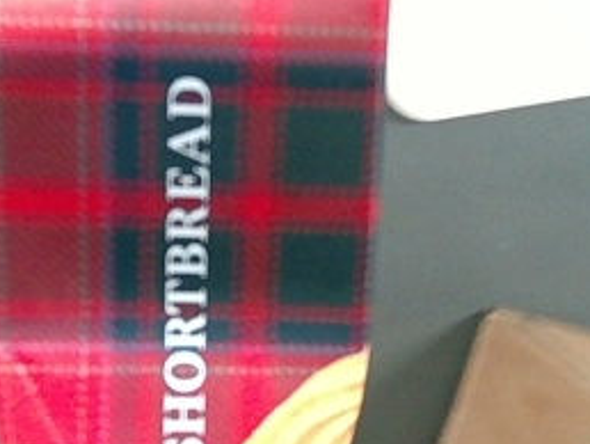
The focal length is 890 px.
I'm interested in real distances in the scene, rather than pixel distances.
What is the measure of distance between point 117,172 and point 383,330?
1.780 feet

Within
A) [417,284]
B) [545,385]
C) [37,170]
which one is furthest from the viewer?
[417,284]

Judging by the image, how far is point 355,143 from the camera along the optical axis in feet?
0.33

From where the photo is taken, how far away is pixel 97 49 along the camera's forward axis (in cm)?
9.5

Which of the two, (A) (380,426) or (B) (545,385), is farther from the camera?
(A) (380,426)

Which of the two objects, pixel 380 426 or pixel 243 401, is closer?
pixel 243 401

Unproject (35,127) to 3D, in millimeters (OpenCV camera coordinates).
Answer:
(-28, -10, 95)

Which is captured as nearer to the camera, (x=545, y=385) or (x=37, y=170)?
(x=37, y=170)

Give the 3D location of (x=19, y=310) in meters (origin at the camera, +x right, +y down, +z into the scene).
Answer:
(-0.031, 0.010, 0.097)

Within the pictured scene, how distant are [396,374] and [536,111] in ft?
0.68

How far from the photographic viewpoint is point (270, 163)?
9.9 centimetres

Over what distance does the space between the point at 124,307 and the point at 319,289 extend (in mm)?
22

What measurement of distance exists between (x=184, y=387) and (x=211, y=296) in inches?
0.43

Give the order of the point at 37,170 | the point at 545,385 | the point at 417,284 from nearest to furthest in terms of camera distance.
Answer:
1. the point at 37,170
2. the point at 545,385
3. the point at 417,284

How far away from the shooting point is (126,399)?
0.326 feet

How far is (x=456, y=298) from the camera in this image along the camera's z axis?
2.077 feet

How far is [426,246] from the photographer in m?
0.62

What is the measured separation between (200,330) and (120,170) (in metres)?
0.02

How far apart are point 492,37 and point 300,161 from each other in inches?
20.42

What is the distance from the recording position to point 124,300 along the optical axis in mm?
98

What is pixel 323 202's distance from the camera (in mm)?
100

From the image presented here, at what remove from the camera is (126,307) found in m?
0.10

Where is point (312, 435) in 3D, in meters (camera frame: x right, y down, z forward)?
(0.002, 0.025, 0.104)
